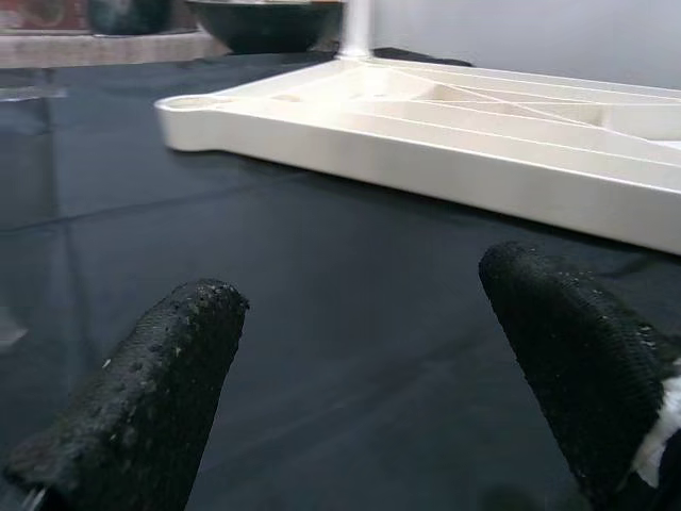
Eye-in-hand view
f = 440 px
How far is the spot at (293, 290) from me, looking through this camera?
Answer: approx. 8.9 inches
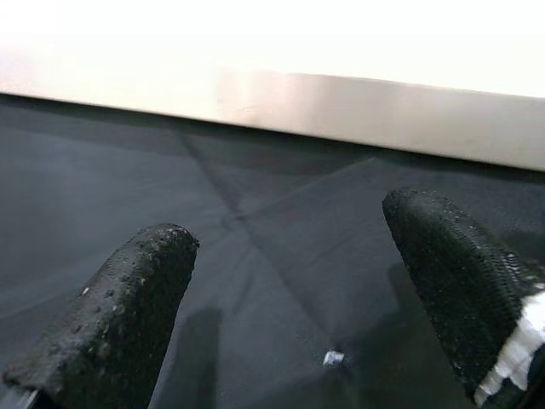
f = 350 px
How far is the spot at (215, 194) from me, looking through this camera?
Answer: approx. 6.9 inches
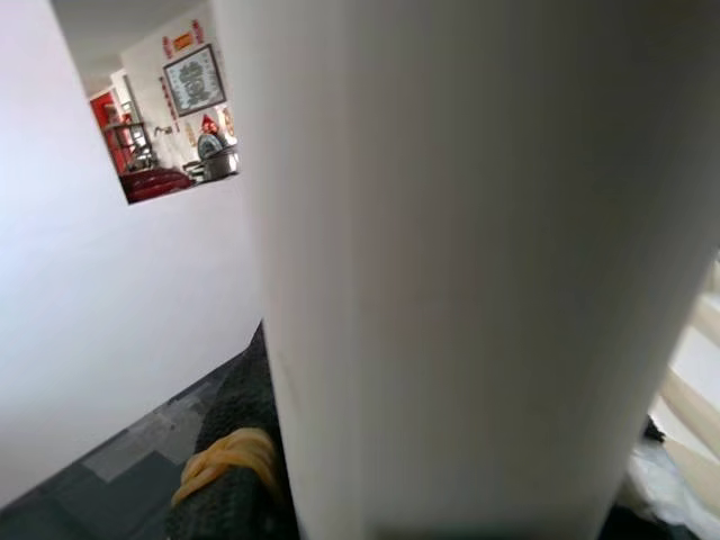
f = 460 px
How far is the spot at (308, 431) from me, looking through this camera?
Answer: approx. 2.5 inches
